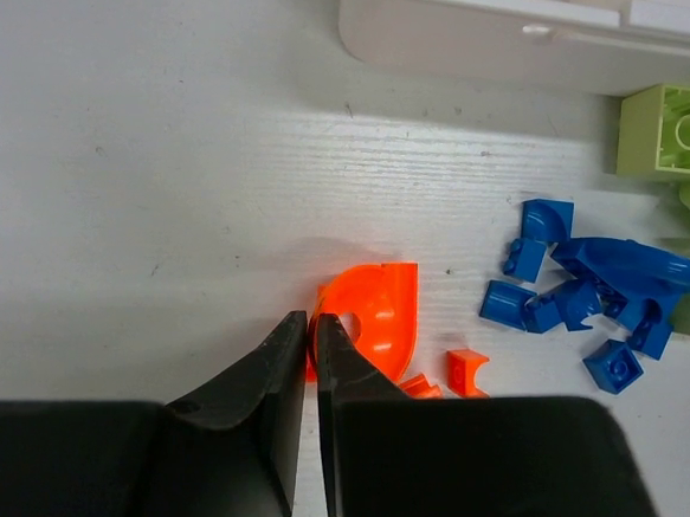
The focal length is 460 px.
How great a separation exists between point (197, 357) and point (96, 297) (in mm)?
41

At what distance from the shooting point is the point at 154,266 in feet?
0.532

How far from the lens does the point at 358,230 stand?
17.5cm

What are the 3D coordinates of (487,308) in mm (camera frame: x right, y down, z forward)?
(55, 19, 181)

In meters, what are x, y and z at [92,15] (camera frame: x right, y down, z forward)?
(-0.086, -0.083, 0.157)

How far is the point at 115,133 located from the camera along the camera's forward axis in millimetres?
159

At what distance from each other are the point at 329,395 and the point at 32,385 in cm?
13.1

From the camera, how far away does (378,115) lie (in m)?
0.176

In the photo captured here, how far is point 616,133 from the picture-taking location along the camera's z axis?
19.4cm

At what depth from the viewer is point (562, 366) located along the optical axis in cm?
19.2

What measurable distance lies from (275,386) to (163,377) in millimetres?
95

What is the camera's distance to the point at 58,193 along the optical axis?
0.156 meters

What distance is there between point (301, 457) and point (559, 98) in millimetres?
175

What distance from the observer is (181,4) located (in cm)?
16.3

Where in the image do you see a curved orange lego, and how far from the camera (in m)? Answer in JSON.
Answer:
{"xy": [380, 318], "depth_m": 0.164}

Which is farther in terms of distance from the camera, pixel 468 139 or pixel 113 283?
pixel 468 139

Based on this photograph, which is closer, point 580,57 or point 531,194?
point 580,57

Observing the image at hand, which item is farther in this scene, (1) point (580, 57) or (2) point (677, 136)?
(2) point (677, 136)
